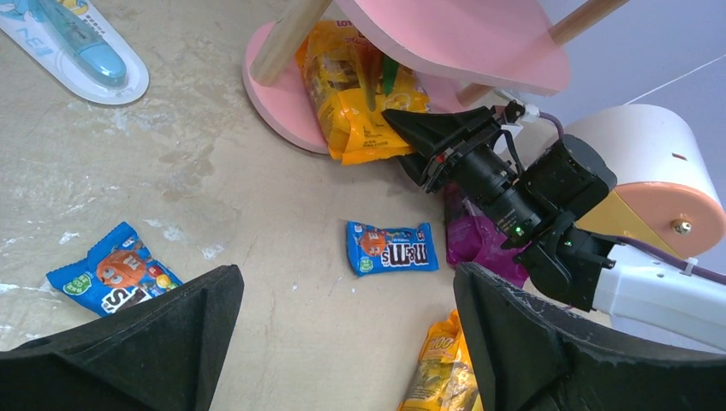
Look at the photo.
Which way across the photo must the blue packet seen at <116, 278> be dragged so that it reaches the purple bag seen at <475, 240>? Answer right or left. -> right
Benchmarked against the purple bag seen at <475, 240>, is the blue packet farther or closer from the viewer's standpoint? -> closer
